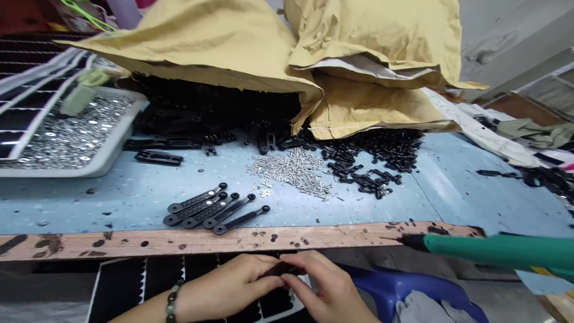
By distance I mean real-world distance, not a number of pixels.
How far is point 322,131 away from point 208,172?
32.2cm

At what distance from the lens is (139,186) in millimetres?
257

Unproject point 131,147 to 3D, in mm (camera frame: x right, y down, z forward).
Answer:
(-280, -35, 273)

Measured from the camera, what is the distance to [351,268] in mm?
636

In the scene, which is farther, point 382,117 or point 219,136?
point 382,117

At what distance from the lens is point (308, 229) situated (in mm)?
302

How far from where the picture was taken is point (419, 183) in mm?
509

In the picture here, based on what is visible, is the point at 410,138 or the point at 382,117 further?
the point at 410,138

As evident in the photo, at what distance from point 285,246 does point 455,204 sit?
544 mm

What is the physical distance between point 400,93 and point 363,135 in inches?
7.66

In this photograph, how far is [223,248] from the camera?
9.44 inches

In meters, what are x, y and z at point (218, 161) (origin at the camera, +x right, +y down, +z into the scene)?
(-0.149, -0.001, 0.337)

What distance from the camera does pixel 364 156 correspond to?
1.687 ft

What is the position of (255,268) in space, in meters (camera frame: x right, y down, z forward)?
(-0.040, 0.176, 0.191)

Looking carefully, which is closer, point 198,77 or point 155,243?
point 155,243

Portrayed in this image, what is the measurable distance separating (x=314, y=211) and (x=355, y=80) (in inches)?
19.83

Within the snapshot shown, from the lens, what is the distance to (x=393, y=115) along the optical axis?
473mm

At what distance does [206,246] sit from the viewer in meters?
0.236

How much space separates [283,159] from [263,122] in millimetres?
127

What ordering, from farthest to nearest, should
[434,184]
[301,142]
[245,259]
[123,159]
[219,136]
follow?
[434,184] → [301,142] → [219,136] → [123,159] → [245,259]

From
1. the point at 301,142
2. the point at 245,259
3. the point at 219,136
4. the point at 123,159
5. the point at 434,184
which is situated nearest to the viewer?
the point at 245,259

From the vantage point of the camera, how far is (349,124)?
0.475 meters

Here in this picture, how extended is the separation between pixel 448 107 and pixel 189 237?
5.128 feet
